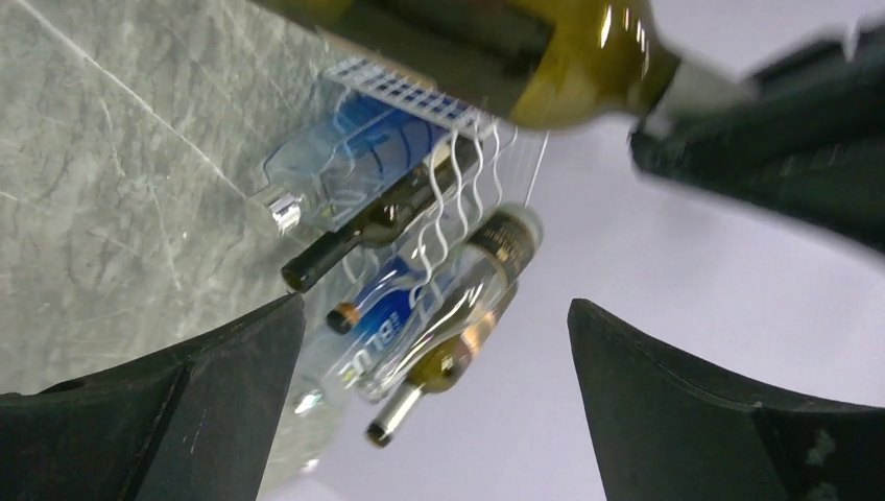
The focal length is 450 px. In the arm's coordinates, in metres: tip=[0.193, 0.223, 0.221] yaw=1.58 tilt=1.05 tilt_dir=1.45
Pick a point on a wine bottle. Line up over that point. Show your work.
Wine bottle: pixel (434, 375)
Where the gripper would land: (42, 96)
Error right in the image: about 0.078 m
Error up in the image: about -0.382 m
Image right, in the arm's axes = (cos(yaw), sin(yaw)) = (cos(1.58), sin(1.58)) = (-0.009, 1.000)
Image up, in the arm's axes = (-sin(yaw), cos(yaw)) = (-1.000, -0.009)
Move = error right * image right + error up * image up = 0.078 * (-0.009, 1.000) + (-0.382) * (-1.000, -0.009) = (0.381, 0.081) m
Goal = tip + move = (0.193, 0.223) + (0.381, 0.081) = (0.574, 0.304) m
Distance to move = sqrt(0.381^2 + 0.081^2) = 0.390 m
Already lined up (within 0.02 m)? 0.390 >= 0.02, so no
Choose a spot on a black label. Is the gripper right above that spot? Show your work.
Black label: pixel (502, 237)
Where the gripper would land: (42, 96)
Error right in the image: about 0.234 m
Error up in the image: about -0.298 m
Image right, in the arm's axes = (cos(yaw), sin(yaw)) = (cos(1.58), sin(1.58)) = (-0.009, 1.000)
Image up, in the arm's axes = (-sin(yaw), cos(yaw)) = (-1.000, -0.009)
Move = error right * image right + error up * image up = 0.234 * (-0.009, 1.000) + (-0.298) * (-1.000, -0.009) = (0.296, 0.237) m
Goal = tip + move = (0.193, 0.223) + (0.296, 0.237) = (0.489, 0.460) m
Distance to move = sqrt(0.296^2 + 0.237^2) = 0.379 m
Lined up (within 0.02 m)? 0.379 >= 0.02, so no
